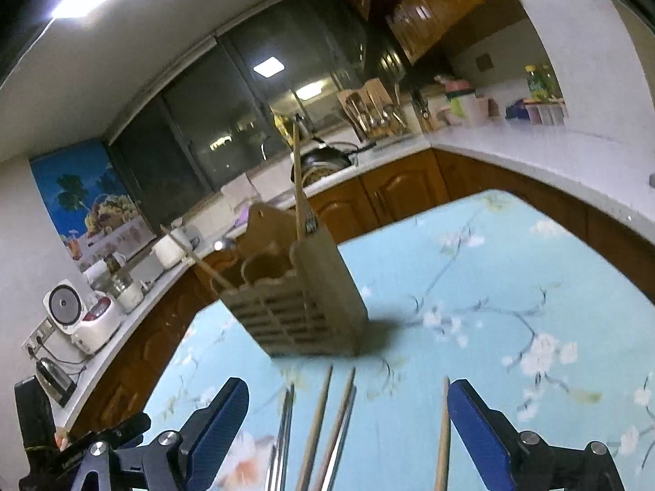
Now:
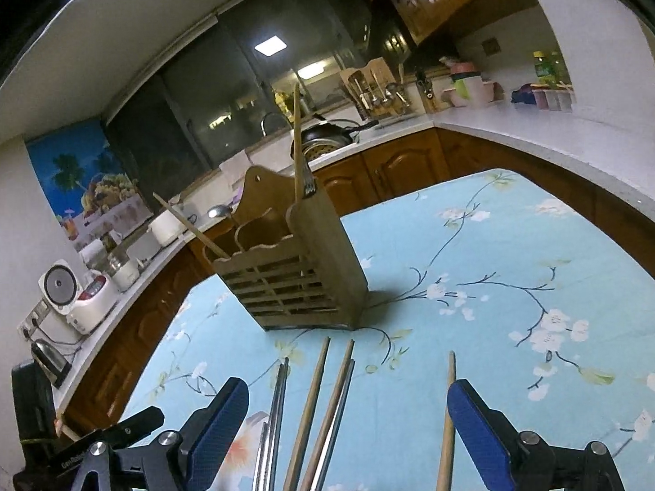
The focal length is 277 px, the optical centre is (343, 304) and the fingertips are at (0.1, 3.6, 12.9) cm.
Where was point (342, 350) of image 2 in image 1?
[344, 377]
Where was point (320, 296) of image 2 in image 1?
[322, 328]
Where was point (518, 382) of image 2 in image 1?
[508, 404]
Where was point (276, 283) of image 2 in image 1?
[281, 314]
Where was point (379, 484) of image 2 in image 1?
out of view
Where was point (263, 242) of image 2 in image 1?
[268, 275]
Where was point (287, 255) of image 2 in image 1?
[291, 290]
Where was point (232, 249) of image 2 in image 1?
[238, 282]
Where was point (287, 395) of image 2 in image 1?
[293, 419]
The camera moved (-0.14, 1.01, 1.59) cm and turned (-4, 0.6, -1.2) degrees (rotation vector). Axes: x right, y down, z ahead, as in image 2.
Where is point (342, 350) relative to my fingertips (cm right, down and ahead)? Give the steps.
Same point in image 1: (344, 377)
Lens distortion: small
Corrected for the turn = (344, 377) rotated by (4, -0.6, 1.2) degrees = (340, 357)
Shift in y = 357 - 350 = 7 px, too small to triangulate
Estimated depth ~ 25.1 cm
Right of the camera = (x - centre x) * depth / focal length = (342 - 343) * 25.1 / 277 = -0.1 cm
Down from the camera = (y - centre y) * depth / focal length = (350 - 304) * 25.1 / 277 = 4.2 cm
Offset = (right, down, depth) - fingertips = (-0.1, 4.2, 25.1) - (0.1, 3.6, 12.9) = (-0.2, 0.6, 12.2) cm
Would the fingertips close on that exact spot? no
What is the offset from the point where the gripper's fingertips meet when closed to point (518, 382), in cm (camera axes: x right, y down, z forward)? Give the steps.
Same point in image 1: (508, 404)
Lens distortion: noticeable, but triangulation still works here
Corrected for the turn = (508, 404) rotated by (4, -0.6, 1.2) degrees = (499, 385)
Shift in x = 499 - 518 = -19 px
Pixels from centre = 499 - 343 = 156 px
Depth = (focal length * move right - pixels from centre * move ahead) / shift = (277 * (-0.14) - 156 * 1.59) / (-19) = (-38.78 - 248.04) / (-19) = -286.82 / (-19) = 15.1 cm
Right of the camera ~ 11.5 cm
Down from the camera ~ 5.2 cm
Offset = (right, down, depth) - fingertips = (11.5, 5.2, 15.1) - (0.1, 3.6, 12.9) = (11.4, 1.6, 2.2) cm
Would the fingertips close on that exact spot? no
